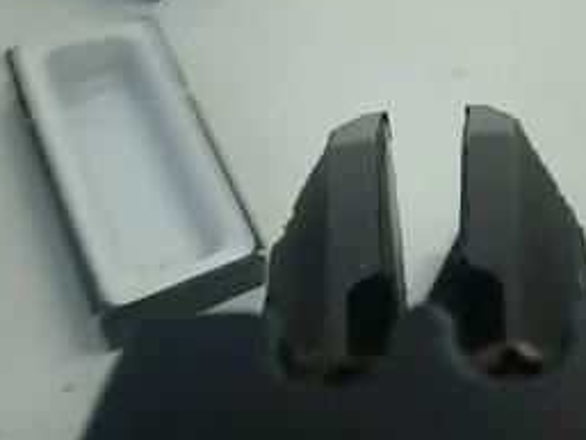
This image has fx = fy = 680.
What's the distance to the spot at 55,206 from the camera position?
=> The spot at 55,206 sits about 22.0 centimetres away.
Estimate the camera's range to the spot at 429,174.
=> Around 25.0 centimetres.
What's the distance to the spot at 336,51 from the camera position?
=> I'd say 27.9 centimetres.
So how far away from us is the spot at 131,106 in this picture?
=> About 25.6 centimetres from the camera.
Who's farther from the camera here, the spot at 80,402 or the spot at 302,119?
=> That's the spot at 302,119.
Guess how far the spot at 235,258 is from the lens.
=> Approximately 20.9 centimetres.
